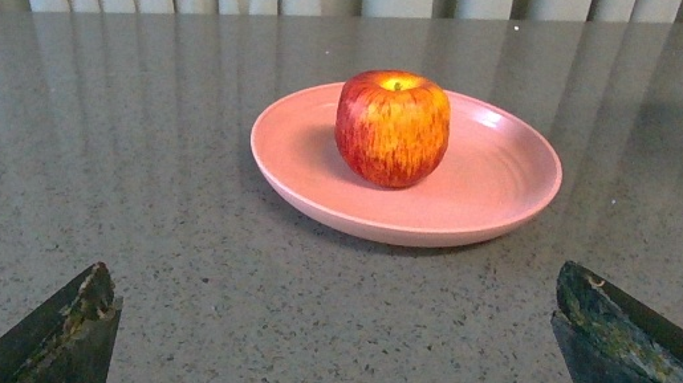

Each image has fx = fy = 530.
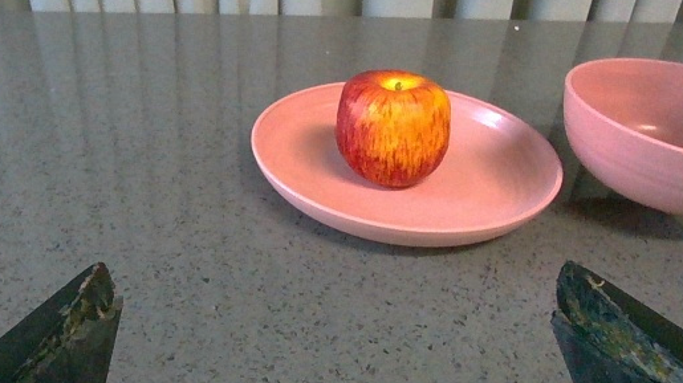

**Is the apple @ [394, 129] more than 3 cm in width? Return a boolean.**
True

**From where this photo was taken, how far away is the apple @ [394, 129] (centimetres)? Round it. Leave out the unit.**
30

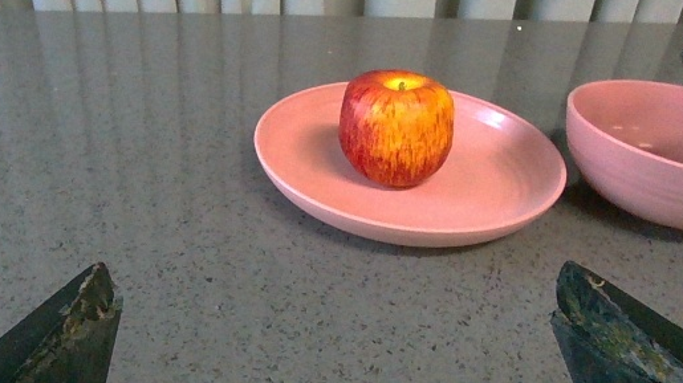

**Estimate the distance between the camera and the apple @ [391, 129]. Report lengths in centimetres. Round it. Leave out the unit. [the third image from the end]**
30

